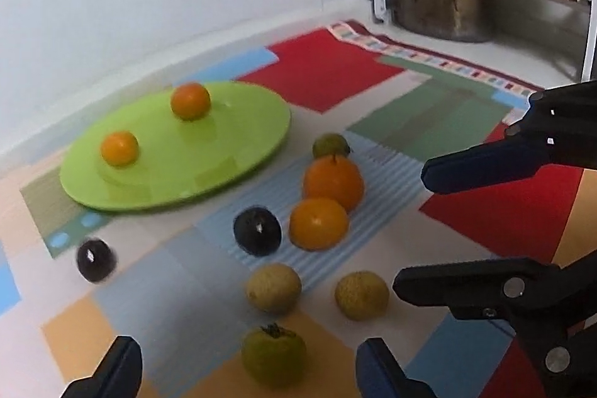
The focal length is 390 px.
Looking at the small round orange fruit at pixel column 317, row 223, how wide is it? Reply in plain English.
Maybe 3.5 centimetres.
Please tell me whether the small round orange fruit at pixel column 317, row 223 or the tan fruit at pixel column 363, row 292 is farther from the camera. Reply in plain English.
That's the small round orange fruit.
